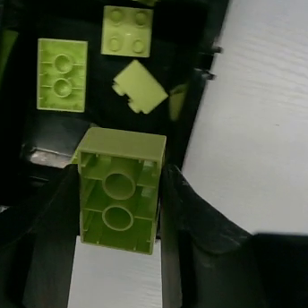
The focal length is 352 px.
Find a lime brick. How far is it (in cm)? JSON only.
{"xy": [119, 201], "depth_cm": 13.8}
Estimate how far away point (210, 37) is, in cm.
17.5
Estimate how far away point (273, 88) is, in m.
0.26
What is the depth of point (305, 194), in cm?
27.9
